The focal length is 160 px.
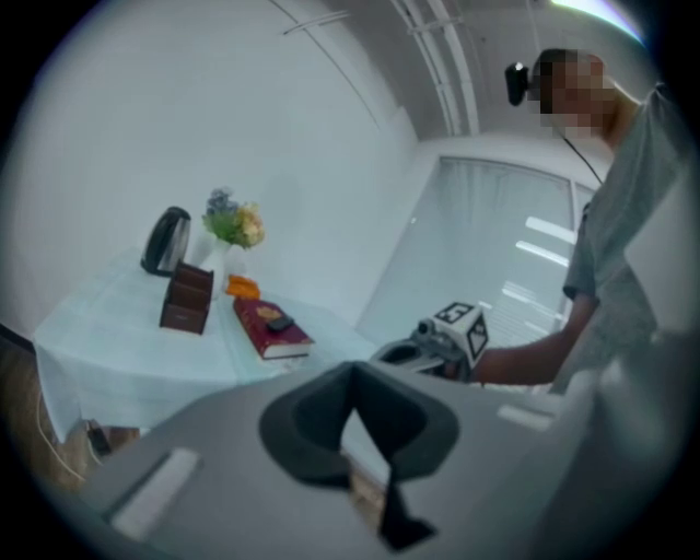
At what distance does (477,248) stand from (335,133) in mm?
1087

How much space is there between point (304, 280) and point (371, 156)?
3.236 feet

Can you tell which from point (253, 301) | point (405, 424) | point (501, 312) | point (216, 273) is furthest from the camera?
point (501, 312)

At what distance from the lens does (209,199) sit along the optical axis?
37.8 centimetres

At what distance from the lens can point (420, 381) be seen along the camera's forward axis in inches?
2.77

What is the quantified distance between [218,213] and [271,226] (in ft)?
1.172

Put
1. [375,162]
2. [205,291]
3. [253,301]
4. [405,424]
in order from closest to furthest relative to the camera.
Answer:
[405,424]
[205,291]
[253,301]
[375,162]

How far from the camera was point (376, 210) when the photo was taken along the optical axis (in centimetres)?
122.3

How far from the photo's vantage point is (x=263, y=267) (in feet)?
2.619

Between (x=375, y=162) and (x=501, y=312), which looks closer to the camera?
(x=501, y=312)

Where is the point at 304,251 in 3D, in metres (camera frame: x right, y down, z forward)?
(-0.275, -0.175, 0.932)

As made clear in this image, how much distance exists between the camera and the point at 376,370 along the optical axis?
0.306ft

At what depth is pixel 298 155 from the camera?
70.1 centimetres

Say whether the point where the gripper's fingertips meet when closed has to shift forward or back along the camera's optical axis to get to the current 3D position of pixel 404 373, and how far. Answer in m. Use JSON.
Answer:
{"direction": "back", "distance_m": 0.024}

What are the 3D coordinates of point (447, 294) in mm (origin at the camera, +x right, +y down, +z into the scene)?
(555, 81, 873)

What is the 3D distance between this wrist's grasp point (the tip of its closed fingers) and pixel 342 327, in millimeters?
927

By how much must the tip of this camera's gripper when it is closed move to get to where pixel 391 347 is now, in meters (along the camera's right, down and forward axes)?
(0.054, 0.052, 0.138)

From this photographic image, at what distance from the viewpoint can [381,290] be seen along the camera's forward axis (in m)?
1.114

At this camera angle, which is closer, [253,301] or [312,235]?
[253,301]

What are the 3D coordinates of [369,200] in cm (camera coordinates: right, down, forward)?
(12.8, -59.1, 113.8)

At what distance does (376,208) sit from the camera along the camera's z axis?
47.78 inches

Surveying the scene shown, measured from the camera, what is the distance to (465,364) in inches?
7.02

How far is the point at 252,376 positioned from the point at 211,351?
10.5cm

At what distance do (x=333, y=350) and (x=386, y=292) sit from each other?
588 millimetres

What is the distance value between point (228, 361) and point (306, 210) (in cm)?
79.8

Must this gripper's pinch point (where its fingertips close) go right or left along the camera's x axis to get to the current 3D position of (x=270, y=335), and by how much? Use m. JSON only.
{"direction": "left", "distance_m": 0.223}
